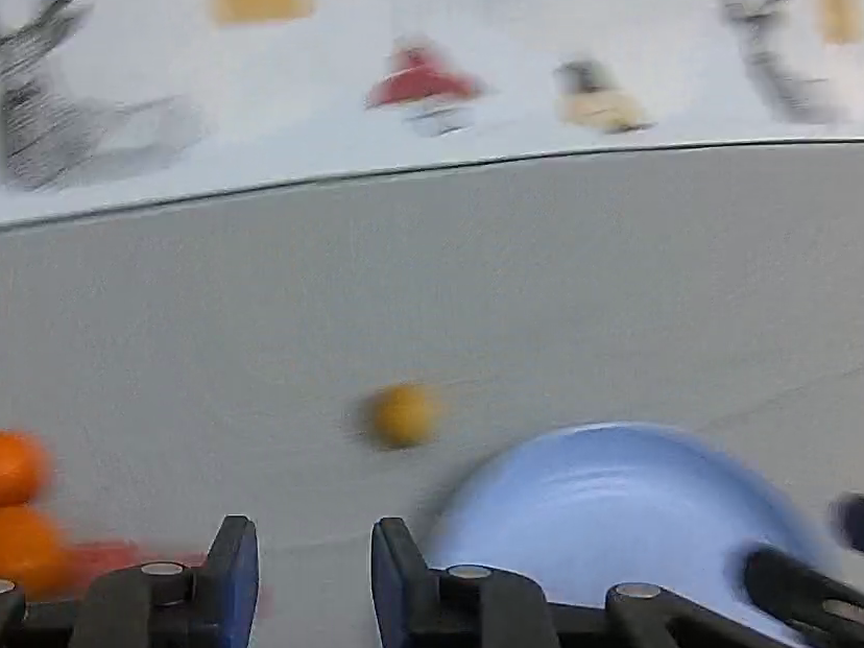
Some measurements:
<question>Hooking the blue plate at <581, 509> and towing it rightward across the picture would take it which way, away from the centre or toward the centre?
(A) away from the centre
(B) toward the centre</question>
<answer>(A)</answer>
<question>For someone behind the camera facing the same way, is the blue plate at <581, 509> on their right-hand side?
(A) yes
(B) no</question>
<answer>(A)</answer>
